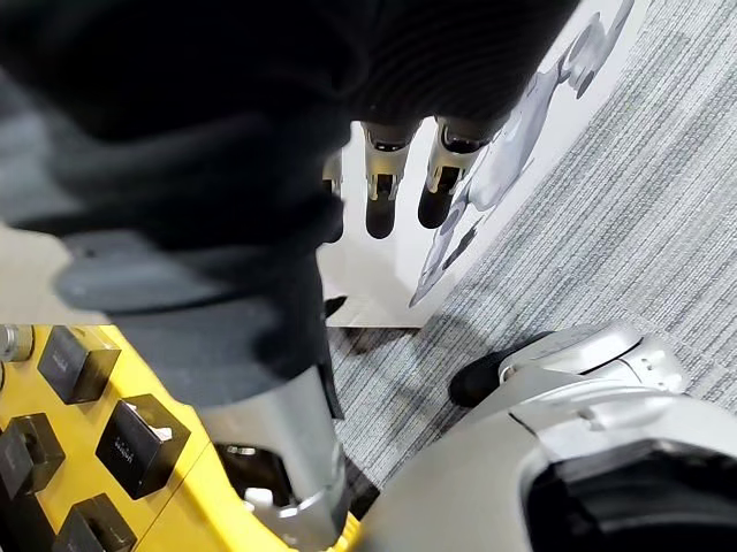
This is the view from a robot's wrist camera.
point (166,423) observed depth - 18.9 inches
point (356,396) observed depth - 24.1 inches
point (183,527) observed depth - 18.8 inches
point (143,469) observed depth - 17.9 inches
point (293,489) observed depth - 3.2 inches
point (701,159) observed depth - 18.3 inches
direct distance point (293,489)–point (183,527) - 21.1 inches
